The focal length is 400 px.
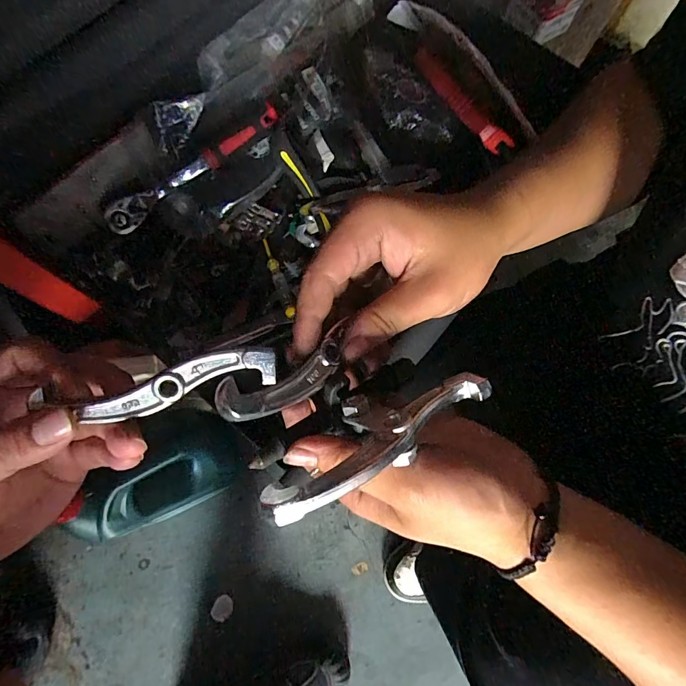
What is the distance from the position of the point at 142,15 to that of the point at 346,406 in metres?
0.429

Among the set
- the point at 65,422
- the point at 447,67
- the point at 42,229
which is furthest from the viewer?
the point at 447,67

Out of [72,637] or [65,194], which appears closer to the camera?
[65,194]

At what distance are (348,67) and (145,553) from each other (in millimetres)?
807

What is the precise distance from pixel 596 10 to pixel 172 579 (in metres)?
1.252

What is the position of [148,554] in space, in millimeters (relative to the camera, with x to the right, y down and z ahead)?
(-330, 360, 684)

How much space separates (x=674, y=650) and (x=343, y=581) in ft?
1.888

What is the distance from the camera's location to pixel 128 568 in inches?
26.60

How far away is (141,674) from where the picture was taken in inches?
25.17

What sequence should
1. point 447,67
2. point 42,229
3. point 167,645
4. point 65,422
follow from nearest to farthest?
point 65,422
point 42,229
point 447,67
point 167,645

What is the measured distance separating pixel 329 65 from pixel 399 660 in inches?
34.69

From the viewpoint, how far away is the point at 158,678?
63.5 centimetres

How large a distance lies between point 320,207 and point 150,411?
365 millimetres

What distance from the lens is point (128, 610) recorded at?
2.182 feet

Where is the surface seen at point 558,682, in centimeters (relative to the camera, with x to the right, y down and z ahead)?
(12.7, 20.0, 23.7)

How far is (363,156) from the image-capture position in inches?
20.98

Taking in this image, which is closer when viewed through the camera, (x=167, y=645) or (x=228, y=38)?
(x=228, y=38)

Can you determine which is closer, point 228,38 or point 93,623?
point 228,38

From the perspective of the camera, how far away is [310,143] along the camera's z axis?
0.517m

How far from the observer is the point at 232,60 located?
0.497 metres

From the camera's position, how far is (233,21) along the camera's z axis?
0.475m

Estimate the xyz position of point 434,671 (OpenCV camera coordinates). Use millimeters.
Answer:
(147, 524, 643)

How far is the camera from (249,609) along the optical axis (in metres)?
0.660
